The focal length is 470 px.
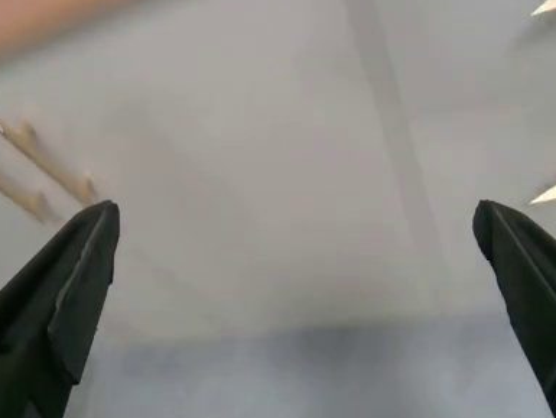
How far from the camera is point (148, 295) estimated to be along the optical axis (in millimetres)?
824

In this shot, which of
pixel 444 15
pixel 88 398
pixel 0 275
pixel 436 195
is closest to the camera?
pixel 444 15

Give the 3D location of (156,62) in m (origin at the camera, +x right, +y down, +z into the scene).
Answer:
(-0.117, -0.140, 0.456)

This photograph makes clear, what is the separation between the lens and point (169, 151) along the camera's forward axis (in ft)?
1.79

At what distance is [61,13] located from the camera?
16.18 inches

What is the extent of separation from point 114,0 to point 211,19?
82 mm

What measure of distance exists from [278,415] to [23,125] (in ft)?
2.33

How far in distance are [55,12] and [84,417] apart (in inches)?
39.04

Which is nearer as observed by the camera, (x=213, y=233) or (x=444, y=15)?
(x=444, y=15)

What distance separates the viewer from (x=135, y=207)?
63.0 cm

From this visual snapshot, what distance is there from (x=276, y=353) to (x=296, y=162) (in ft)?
1.93

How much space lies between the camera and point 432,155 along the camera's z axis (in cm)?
54.0

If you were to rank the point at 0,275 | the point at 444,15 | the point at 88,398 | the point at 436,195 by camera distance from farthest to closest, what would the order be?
the point at 88,398
the point at 0,275
the point at 436,195
the point at 444,15

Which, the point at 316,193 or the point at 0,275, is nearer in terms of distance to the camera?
the point at 316,193

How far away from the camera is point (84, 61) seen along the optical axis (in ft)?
1.50

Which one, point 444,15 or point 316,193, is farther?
point 316,193

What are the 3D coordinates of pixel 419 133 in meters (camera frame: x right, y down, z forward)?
(0.152, -0.081, 0.517)

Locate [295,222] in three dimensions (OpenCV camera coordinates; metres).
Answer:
(0.023, 0.018, 0.643)

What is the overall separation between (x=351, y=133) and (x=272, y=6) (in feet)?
0.54

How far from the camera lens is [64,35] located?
17.02 inches

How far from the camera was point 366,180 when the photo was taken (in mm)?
575

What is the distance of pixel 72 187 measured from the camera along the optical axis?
587 mm

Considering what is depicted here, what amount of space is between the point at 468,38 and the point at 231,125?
0.24 metres
